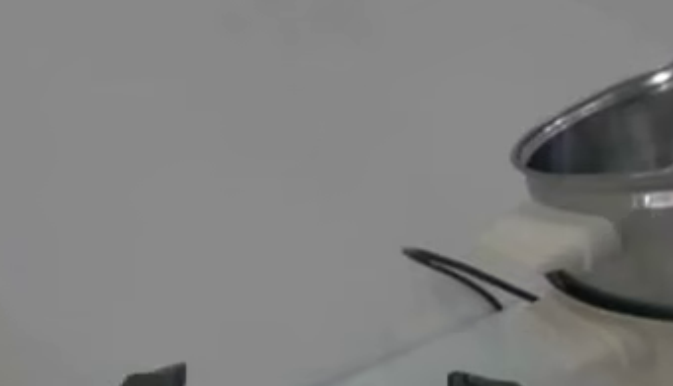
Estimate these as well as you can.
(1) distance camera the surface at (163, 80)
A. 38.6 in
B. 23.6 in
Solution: B
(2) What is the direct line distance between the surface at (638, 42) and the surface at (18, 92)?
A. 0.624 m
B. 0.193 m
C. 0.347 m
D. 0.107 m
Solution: A
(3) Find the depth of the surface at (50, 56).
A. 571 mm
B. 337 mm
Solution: A
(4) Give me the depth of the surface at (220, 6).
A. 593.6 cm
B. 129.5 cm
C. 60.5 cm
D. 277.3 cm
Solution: C
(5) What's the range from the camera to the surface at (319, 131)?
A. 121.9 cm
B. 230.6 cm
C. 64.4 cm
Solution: C
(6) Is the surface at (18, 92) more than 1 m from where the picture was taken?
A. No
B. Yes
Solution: A
